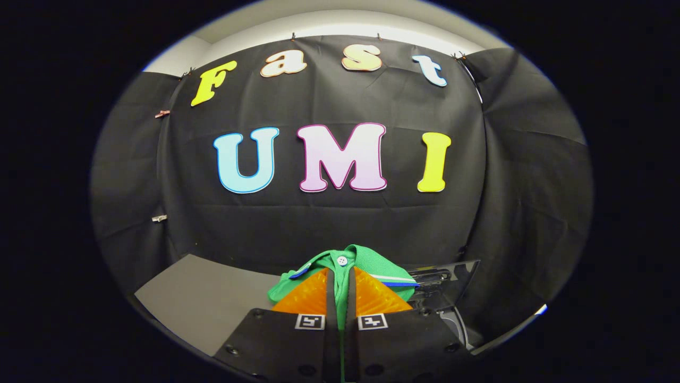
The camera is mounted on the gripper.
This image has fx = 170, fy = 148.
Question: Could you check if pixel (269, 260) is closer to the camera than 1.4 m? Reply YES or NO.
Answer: YES

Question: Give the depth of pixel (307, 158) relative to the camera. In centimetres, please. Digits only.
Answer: 67.6

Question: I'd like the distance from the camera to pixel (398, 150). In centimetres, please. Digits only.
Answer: 67.4

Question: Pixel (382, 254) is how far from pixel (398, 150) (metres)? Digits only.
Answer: 0.547

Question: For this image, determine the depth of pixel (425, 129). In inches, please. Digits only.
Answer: 25.6

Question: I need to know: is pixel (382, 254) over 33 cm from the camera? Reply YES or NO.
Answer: YES

